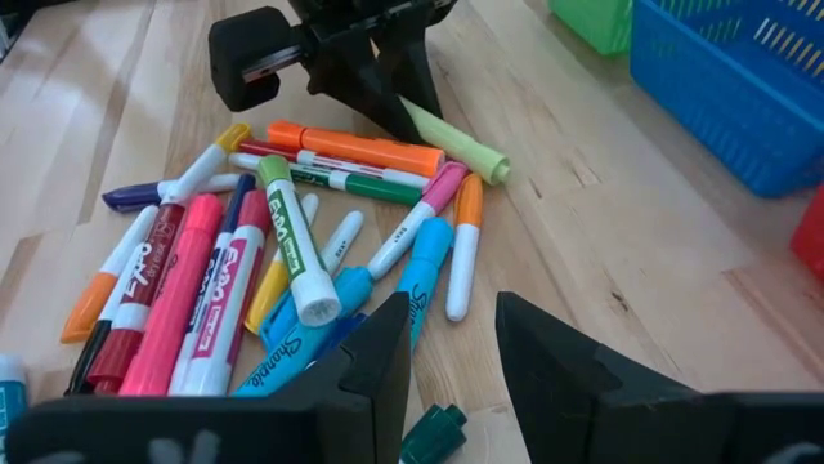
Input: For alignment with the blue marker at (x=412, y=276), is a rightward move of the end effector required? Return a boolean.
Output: false
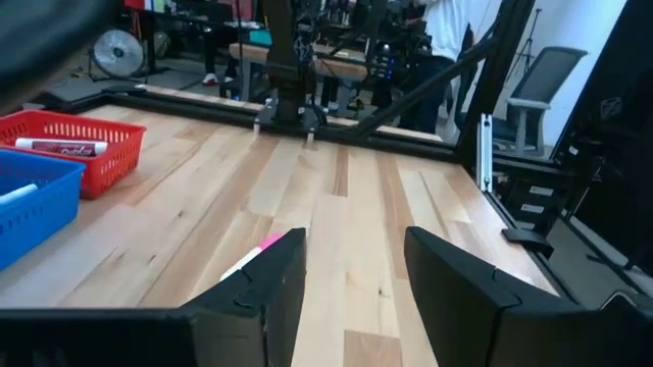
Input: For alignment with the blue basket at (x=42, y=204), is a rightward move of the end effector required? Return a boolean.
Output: false
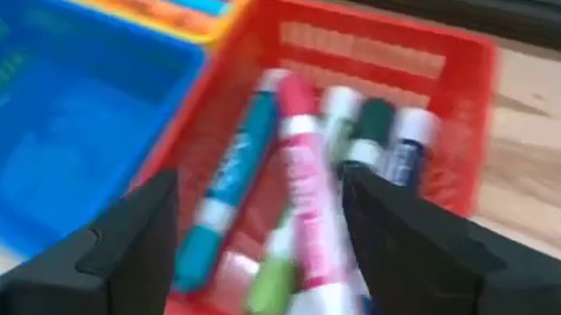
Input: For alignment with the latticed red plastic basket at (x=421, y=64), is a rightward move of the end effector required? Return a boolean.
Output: true
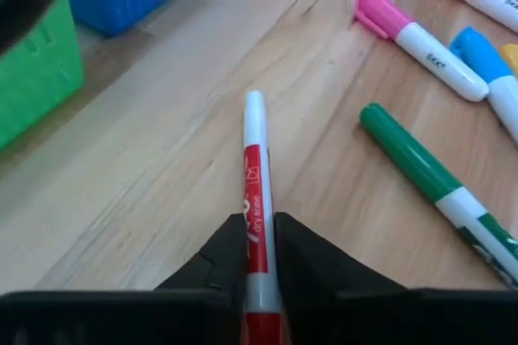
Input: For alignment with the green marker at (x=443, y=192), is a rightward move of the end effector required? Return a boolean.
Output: true
